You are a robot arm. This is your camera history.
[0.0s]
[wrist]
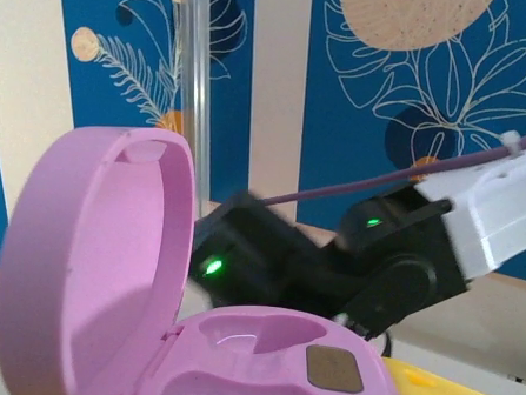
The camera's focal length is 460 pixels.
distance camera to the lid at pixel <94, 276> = 0.069 m
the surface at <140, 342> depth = 0.081 m
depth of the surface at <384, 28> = 0.725 m
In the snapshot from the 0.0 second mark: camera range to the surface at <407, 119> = 0.735 m
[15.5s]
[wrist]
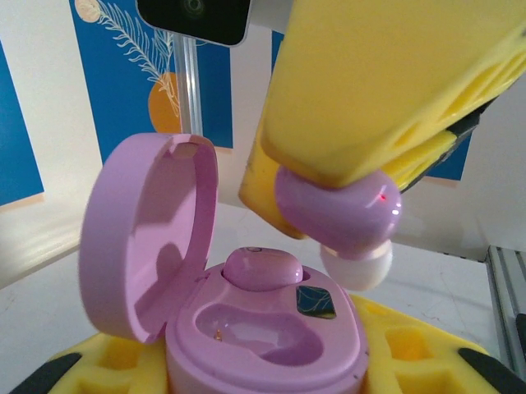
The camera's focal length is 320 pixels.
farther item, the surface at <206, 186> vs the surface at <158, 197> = the surface at <206, 186>
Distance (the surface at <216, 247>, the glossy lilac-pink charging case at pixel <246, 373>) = 0.604 m
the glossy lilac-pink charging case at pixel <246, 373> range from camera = 0.050 m
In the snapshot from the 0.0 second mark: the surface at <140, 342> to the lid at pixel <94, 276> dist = 0.019 m
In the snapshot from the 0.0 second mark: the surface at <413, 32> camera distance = 0.703 m
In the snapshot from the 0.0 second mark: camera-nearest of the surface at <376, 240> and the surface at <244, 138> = the surface at <376, 240>
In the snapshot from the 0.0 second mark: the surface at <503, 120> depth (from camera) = 0.664 m
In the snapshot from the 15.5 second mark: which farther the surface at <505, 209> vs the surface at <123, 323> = the surface at <505, 209>
